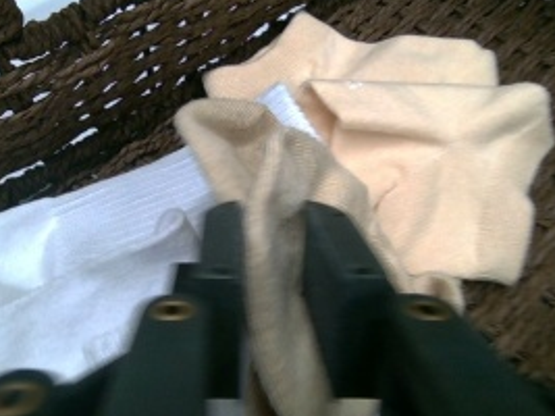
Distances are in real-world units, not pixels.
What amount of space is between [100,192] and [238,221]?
0.082 metres

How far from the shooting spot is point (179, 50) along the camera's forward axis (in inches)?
7.00

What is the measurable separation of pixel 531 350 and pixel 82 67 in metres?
0.178

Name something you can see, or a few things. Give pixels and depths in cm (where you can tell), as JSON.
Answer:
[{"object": "peach sock", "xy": [429, 163], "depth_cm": 16.9}, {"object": "tan sock", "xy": [273, 225]}, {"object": "white sock", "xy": [55, 271]}]

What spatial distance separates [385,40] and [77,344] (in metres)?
0.178

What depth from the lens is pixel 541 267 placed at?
176 mm

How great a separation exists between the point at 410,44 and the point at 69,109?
0.474 feet

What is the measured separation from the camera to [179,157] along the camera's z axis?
171mm

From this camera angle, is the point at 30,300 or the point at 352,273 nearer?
the point at 352,273

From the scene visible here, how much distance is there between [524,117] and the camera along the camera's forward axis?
18.0 centimetres

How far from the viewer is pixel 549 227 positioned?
18.4 centimetres

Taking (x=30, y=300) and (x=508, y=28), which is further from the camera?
(x=508, y=28)

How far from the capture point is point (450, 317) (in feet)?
0.242

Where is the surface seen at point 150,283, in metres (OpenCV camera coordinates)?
(-0.035, 0.021, 0.122)

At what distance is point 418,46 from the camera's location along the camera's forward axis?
202 mm

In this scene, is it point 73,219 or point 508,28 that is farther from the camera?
point 508,28

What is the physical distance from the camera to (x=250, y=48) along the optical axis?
208 mm

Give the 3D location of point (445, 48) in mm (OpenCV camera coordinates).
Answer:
(71, -68, 202)
